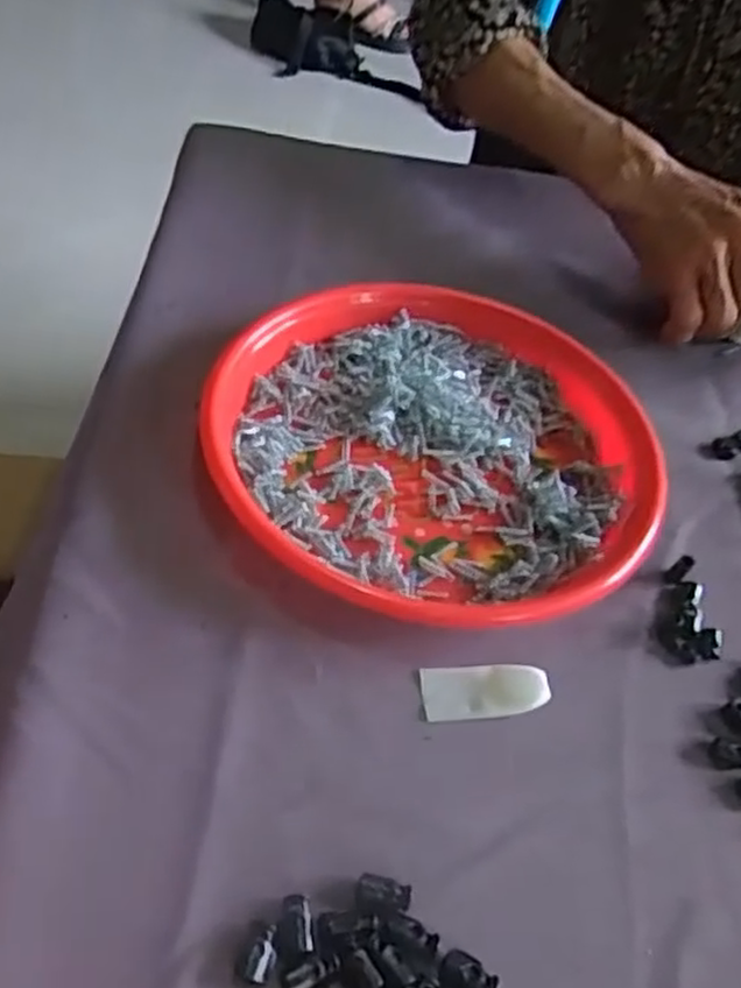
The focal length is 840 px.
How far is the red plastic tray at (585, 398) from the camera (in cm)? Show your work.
Endpoints: (200, 455), (664, 455)
Real span ~ 25.0 cm
Span in pixels = 664 - 200 = 464 px
Depth = focal length * real span / span in pixels = 840 * 25.0 / 464 = 45.3 cm
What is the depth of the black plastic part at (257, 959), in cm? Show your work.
Endpoints: (274, 924), (248, 985)
Real span ~ 2.4 cm
Span in pixels = sqrt((274 - 248)**2 + (985 - 924)**2) = 66 px
Depth = focal length * real span / span in pixels = 840 * 2.4 / 66 = 30.5 cm
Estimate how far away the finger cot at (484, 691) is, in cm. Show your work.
Endpoints: (419, 696), (549, 686)
Real span ~ 5.8 cm
Span in pixels = sqrt((549 - 419)**2 + (696 - 686)**2) = 130 px
Depth = focal length * real span / span in pixels = 840 * 5.8 / 130 = 37.5 cm
